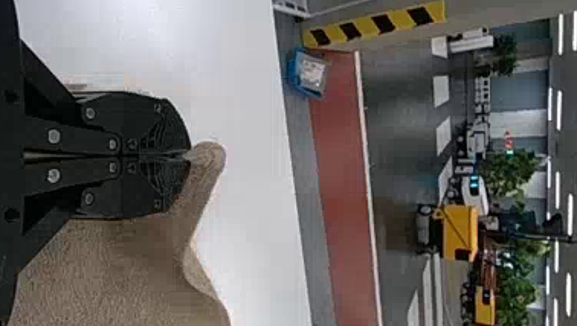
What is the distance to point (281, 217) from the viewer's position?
15.85 inches

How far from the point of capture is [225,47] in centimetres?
32.1

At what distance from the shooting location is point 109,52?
23.1 centimetres

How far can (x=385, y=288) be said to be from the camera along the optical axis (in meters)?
3.35

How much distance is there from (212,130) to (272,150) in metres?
0.09

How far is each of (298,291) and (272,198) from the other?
0.14 metres

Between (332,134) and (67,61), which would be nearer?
(67,61)

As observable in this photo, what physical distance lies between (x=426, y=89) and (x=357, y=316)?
13.043 ft

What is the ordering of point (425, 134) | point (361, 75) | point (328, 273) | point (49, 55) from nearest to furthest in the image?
point (49, 55) → point (328, 273) → point (361, 75) → point (425, 134)

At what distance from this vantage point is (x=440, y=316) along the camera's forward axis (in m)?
5.87

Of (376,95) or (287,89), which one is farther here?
(376,95)

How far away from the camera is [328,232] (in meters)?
2.29

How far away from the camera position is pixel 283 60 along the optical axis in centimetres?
180.3

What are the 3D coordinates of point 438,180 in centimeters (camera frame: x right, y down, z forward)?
(284.7, 33.1, 614.6)

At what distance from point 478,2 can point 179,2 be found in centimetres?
163.2

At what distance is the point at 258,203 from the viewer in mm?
367

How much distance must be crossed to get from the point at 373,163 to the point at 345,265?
102.7 centimetres

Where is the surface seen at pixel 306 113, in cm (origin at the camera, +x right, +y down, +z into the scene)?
(10.9, -30.6, 202.4)

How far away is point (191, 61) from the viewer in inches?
11.37

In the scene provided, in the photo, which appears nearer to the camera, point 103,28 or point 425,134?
point 103,28

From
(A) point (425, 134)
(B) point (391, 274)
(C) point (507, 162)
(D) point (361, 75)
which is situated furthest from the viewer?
(C) point (507, 162)

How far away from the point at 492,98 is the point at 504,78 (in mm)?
860

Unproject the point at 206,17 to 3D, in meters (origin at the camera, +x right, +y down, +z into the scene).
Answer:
(-0.075, -0.134, 0.301)
